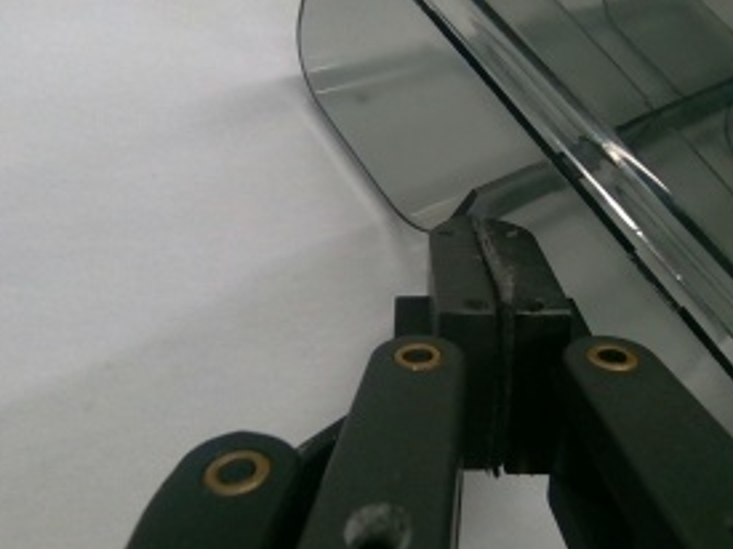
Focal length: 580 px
Which would the camera see as farther away: pixel (291, 323) or pixel (675, 475)?
=> pixel (291, 323)
Which would the camera see as farther away: pixel (233, 393) or pixel (246, 62)?
=> pixel (246, 62)
Which would the camera see as farther away: pixel (491, 238) or pixel (385, 289)?
=> pixel (385, 289)
From the camera, how far is pixel (347, 385)? (in cm) Number only.
=> 10.9
How far apart are pixel (246, 62) and pixel (291, 323) in real space, point to point? (in cm) Number only.
=> 6.9
